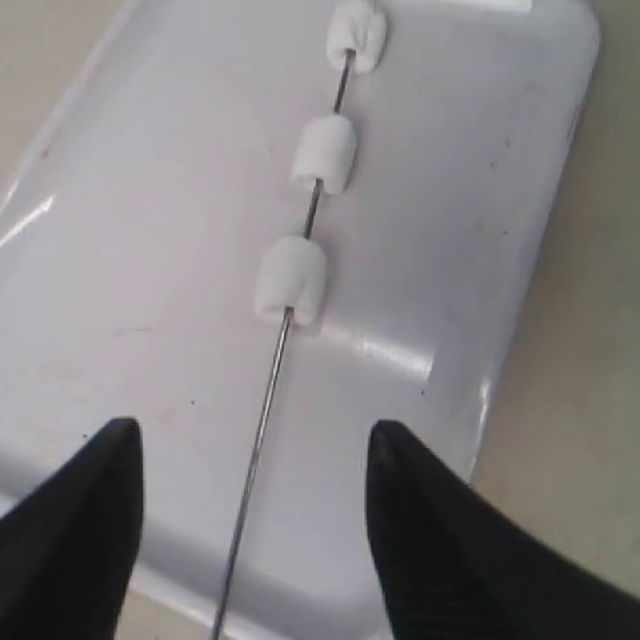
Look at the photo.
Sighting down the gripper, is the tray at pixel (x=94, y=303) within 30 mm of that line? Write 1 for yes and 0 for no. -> 0
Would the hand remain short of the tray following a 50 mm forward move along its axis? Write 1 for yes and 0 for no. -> 1
